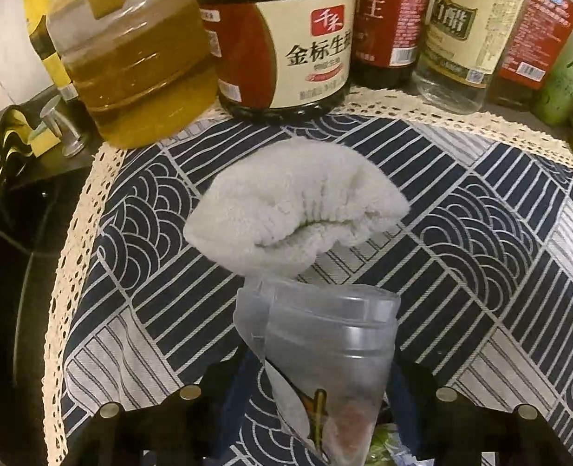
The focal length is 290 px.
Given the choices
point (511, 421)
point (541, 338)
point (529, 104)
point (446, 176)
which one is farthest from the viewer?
point (529, 104)

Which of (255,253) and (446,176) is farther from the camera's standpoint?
(446,176)

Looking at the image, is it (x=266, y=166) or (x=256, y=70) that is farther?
(x=256, y=70)

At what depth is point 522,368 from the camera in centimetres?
10.6

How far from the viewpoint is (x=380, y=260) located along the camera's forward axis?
0.476 ft

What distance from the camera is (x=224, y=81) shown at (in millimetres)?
174

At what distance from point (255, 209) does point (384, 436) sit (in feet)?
0.349

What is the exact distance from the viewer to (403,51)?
0.174 meters

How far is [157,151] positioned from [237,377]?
0.176m

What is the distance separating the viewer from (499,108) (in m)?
0.196

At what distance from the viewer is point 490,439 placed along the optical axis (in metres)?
0.047

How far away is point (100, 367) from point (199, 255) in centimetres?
9.3

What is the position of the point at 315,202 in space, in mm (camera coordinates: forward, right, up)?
(120, 12, 13)

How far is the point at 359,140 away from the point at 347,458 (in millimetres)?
181

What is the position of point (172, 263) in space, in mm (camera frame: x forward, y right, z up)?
(156, -66, -16)

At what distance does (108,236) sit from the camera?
0.166 metres

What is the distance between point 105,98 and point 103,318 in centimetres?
15.1

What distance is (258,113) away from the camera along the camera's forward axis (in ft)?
0.607

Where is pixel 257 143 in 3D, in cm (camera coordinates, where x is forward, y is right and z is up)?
(18.8, -2.1, 6.1)

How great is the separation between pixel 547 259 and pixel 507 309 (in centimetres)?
5.6

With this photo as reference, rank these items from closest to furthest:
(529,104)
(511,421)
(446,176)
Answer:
1. (511,421)
2. (446,176)
3. (529,104)

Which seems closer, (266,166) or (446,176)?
(266,166)

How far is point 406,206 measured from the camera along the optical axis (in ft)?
0.397
